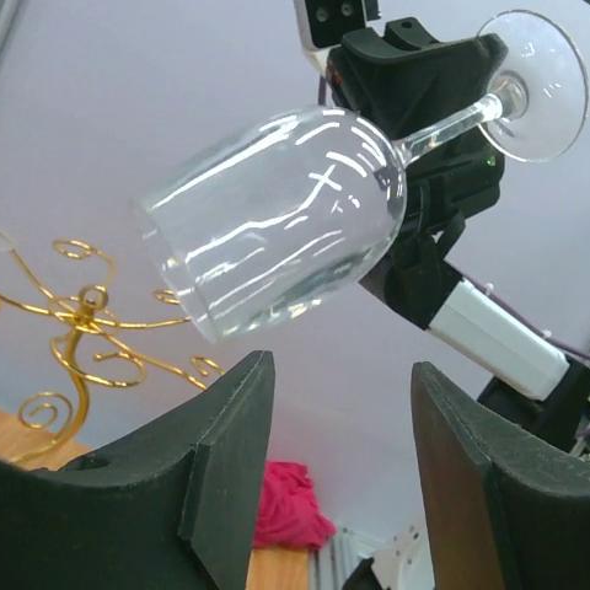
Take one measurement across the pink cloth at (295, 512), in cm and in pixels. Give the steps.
Actual size ~ 13.2 cm
Edges: (293, 547), (298, 463)
Size in the image = sqrt((298 - 293)**2 + (547 - 463)**2) = 84 px
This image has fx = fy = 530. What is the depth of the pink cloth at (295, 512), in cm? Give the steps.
Distance from the camera = focal length * actual size / size in the image = 530 * 13.2 / 84 = 83.3 cm
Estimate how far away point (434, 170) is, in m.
0.392
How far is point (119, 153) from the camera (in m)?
0.768
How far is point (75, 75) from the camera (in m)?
0.740
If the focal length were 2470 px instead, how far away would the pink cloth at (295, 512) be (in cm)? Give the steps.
Distance from the camera = focal length * actual size / size in the image = 2470 * 13.2 / 84 = 388.1 cm
